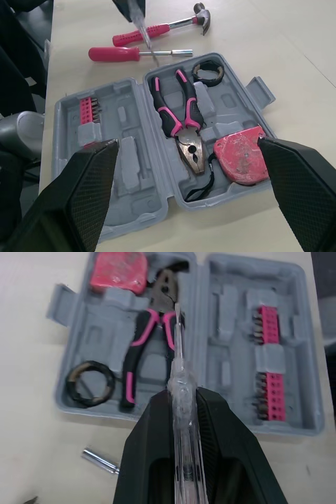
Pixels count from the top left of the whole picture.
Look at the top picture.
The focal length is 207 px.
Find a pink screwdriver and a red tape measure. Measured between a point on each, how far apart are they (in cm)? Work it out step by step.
Pink screwdriver: pixel (121, 54), depth ≈ 34.5 cm
Red tape measure: pixel (241, 157), depth ≈ 20.7 cm
Difference in the image plane ≈ 21.6 cm
Depth difference = 34.5 - 20.7 = 13.8 cm
Total distance = √(difference in the image plane² + depth difference²) = √(21.6² + 13.8²) = 25.6 cm
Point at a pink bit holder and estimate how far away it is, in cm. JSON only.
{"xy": [89, 110], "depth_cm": 27.4}
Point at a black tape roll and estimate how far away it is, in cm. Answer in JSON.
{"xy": [208, 70], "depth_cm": 29.5}
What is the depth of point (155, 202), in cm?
21.4
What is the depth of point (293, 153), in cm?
7.4
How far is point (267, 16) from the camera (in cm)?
38.7
